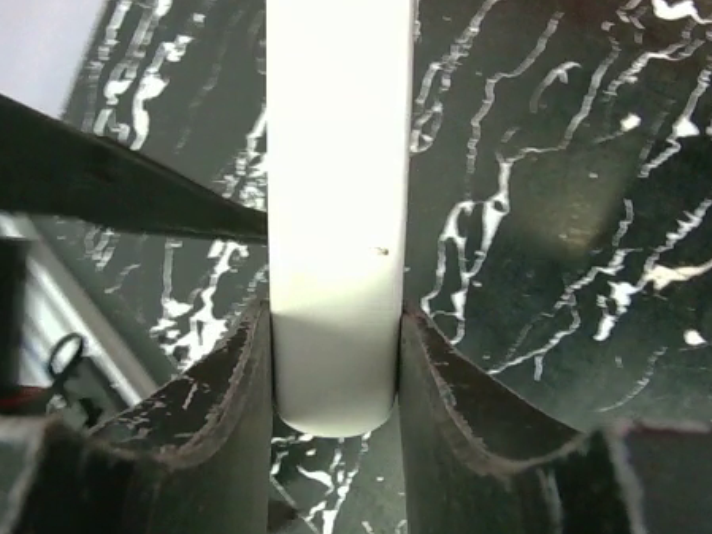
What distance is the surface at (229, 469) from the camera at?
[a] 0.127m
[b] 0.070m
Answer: [b]
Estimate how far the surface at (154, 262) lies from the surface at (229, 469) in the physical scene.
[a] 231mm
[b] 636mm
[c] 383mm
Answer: [c]
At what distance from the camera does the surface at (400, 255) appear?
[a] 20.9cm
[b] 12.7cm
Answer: [b]
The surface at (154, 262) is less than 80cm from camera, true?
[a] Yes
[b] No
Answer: [a]
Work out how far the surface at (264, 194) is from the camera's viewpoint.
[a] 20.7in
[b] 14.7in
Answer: [b]
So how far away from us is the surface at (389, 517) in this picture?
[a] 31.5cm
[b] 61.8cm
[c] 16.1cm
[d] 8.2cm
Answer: [a]
